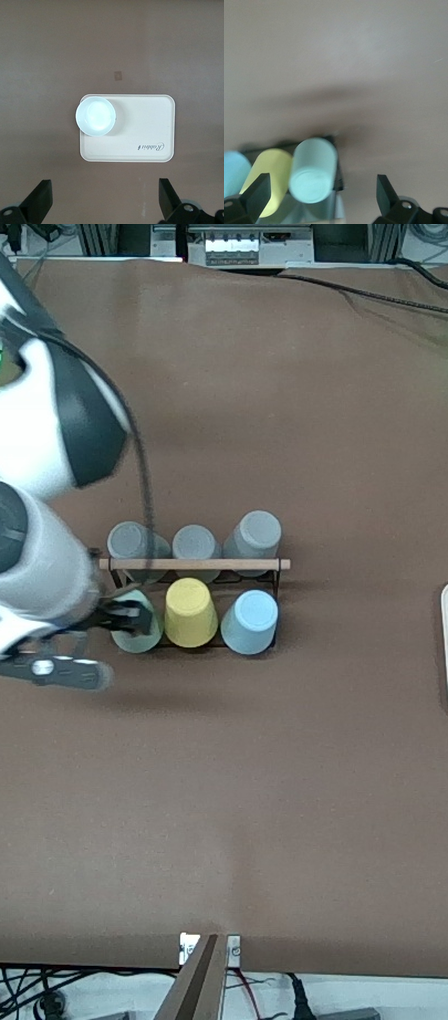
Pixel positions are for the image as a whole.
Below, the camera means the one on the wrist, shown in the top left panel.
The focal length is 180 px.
### how far in front of the tool tip is the bowl at (95, 116), along the approach
41.4 cm

### How far in the gripper's pointing direction does the tray at (144, 131) lie beyond the fingertips?
42.6 cm

### Does the direction the gripper faces take it within 2.9 cm of the bowl at (95, 116)?
No

### Say whether the tray at (144, 131) is left of the gripper.
No

